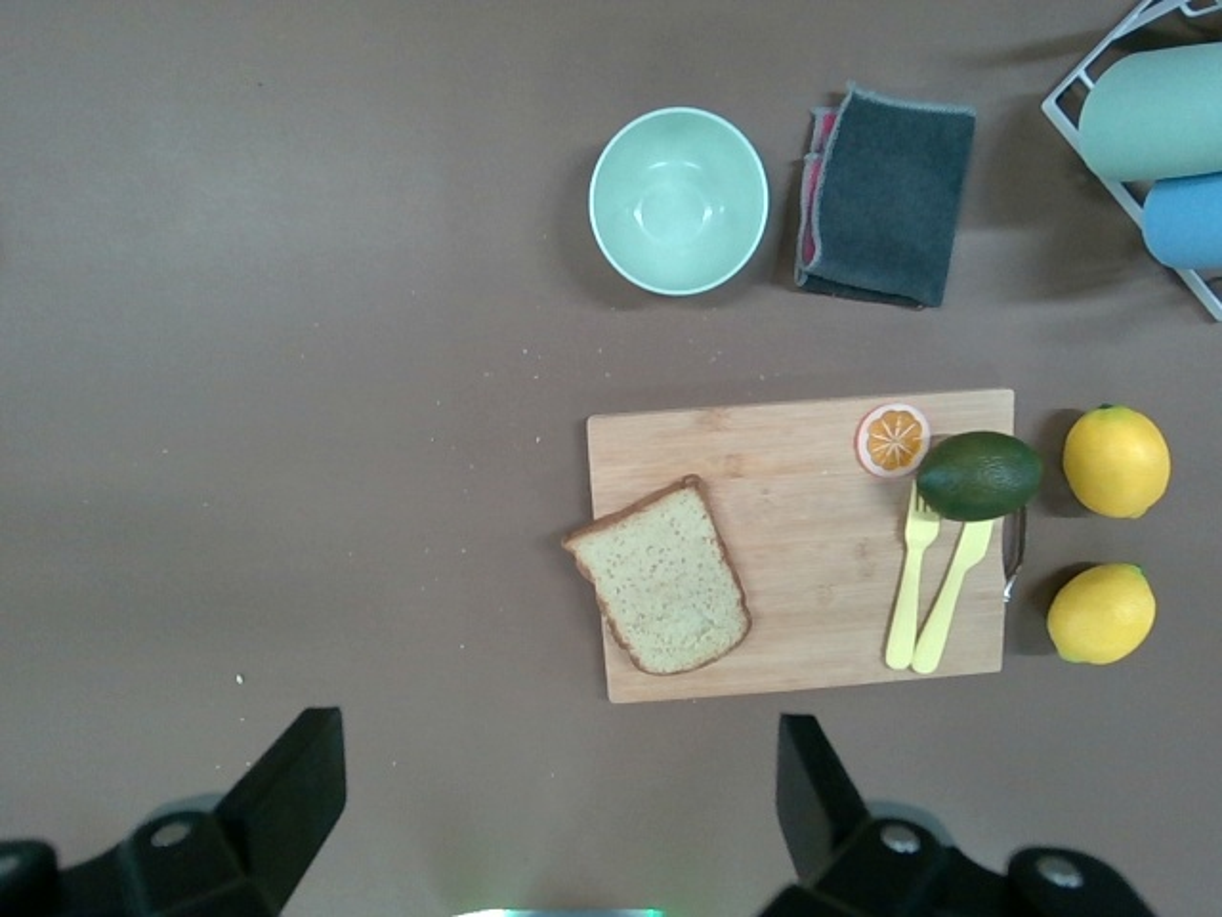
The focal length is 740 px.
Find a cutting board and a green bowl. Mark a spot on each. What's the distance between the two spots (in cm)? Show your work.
Cutting board: at (812, 526), depth ≈ 58.0 cm
Green bowl: at (680, 182), depth ≈ 52.4 cm
Offset across the image ≈ 27.2 cm
Depth offset = 58.0 − 52.4 = 5.6 cm
Distance = √(offset across the image² + depth offset²) = √(27.2² + 5.6²) = 27.8 cm
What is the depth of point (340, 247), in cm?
54.3
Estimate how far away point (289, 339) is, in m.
0.56
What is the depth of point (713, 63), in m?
0.52
